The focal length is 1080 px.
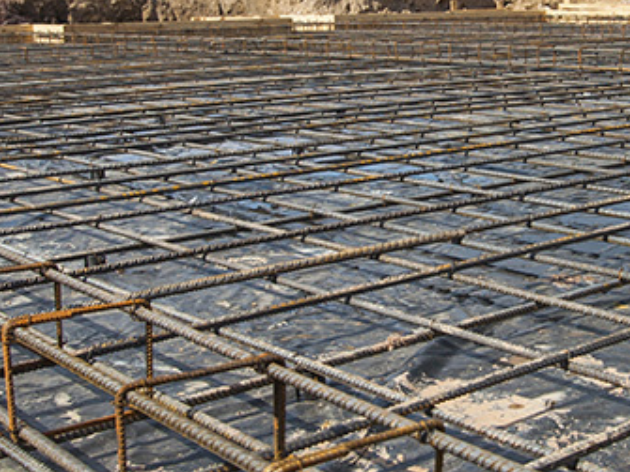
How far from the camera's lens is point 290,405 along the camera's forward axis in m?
4.80

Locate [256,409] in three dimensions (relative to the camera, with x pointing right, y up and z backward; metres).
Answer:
(-0.25, -0.76, -4.81)

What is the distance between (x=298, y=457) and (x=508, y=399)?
7.09ft

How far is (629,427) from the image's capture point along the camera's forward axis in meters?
3.77

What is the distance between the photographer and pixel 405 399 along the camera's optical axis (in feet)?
14.7

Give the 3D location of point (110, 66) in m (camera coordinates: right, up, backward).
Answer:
(-3.49, 2.92, -18.87)

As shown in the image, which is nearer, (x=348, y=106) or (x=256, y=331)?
(x=256, y=331)

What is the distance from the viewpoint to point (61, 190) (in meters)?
8.29

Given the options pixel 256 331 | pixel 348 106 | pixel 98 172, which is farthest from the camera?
pixel 348 106

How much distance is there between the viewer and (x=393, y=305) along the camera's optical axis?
624cm

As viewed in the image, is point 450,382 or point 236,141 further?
point 236,141

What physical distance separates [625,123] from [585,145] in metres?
1.45

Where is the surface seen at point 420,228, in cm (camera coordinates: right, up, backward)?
(76, 6, -768)

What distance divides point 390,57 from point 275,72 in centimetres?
311

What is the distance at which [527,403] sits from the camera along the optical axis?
4.78 metres

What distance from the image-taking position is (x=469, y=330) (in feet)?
17.7

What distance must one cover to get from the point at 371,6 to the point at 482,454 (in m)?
35.5

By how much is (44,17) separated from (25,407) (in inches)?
1169

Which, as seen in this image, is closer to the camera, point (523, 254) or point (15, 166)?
point (523, 254)

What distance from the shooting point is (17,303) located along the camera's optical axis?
6.35 meters

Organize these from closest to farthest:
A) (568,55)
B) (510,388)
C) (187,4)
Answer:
(510,388) → (568,55) → (187,4)

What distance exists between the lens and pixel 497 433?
3.90m

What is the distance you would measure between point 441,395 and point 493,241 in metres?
3.34
